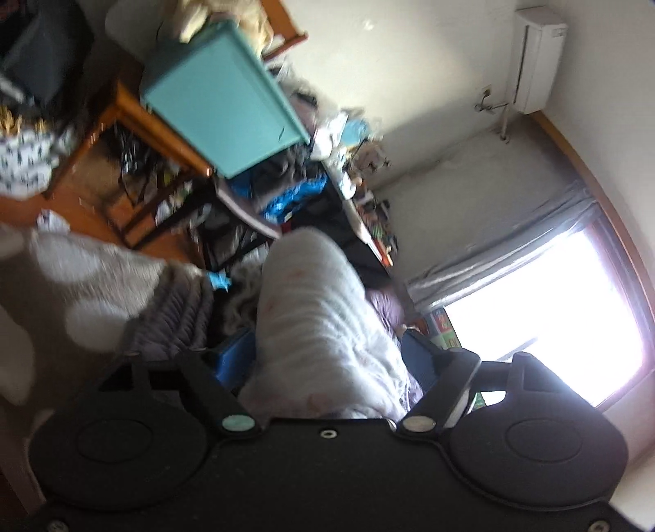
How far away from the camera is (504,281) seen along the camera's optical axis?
183.9 cm

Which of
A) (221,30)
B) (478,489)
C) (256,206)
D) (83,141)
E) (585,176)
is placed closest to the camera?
(478,489)

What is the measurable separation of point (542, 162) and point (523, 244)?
2.560 feet

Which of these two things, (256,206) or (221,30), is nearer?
(221,30)

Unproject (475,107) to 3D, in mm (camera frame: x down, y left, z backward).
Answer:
(-1074, -1002, -1726)

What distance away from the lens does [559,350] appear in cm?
161.5

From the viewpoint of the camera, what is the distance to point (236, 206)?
0.972 meters

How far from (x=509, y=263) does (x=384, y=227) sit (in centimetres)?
83.8

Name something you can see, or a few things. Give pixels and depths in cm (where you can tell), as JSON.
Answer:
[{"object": "teal box", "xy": [221, 102], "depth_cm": 64.4}, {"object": "grey spotted blanket", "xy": [82, 287]}, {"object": "bright window", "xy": [553, 311]}, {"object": "air conditioner", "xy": [536, 61], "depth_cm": 124.3}]

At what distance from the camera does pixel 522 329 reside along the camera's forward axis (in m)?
1.735

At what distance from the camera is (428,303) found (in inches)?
71.74

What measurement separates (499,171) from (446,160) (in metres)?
0.426

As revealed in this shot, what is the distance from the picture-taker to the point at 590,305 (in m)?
1.581

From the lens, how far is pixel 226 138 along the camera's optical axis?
2.494ft

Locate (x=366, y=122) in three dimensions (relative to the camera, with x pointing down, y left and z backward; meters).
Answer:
(-0.744, -0.193, -1.472)

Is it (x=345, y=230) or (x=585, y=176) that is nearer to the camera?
(x=345, y=230)

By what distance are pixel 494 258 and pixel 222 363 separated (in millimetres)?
1916

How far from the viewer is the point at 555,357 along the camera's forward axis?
1617mm
